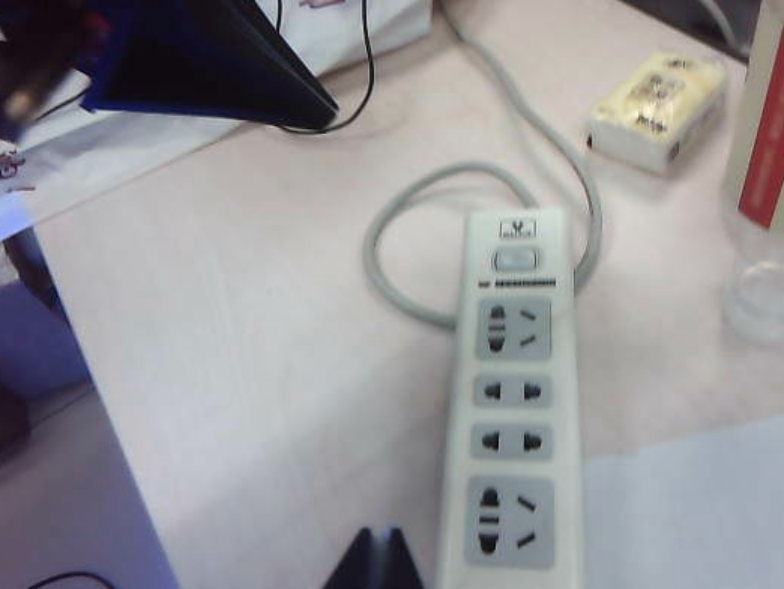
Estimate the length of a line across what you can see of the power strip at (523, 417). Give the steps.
Physical size ~ 5.4 cm
Edge pixels: (449, 417), (577, 417)
Size in the image = 577 - 449 = 128 px
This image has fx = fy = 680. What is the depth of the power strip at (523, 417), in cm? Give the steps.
Distance from the camera = focal length * physical size / size in the image = 680 * 5.4 / 128 = 28.7 cm
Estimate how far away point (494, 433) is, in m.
0.289
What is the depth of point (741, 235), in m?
0.279
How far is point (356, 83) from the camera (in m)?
0.518
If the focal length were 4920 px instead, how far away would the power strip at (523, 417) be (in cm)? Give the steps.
Distance from the camera = focal length * physical size / size in the image = 4920 * 5.4 / 128 = 207.6 cm
